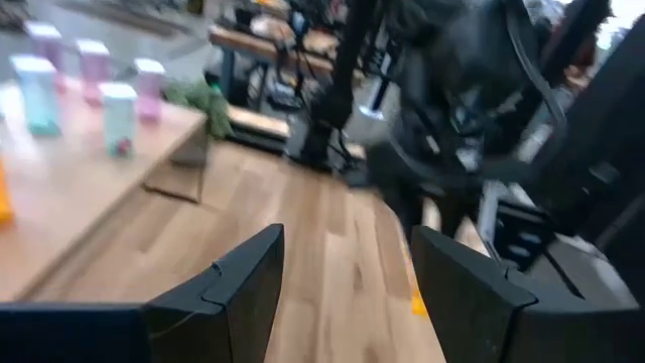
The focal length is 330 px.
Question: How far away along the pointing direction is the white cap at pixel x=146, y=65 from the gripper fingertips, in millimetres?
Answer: Around 274 mm to go.

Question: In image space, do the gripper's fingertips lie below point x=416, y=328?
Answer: No.

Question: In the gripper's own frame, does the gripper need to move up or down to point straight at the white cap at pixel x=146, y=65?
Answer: Go up.

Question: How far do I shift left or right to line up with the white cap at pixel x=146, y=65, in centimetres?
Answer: Should be 20.3 cm left.

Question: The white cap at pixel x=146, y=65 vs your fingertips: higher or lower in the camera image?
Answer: The white cap at pixel x=146, y=65 is higher in the camera image.

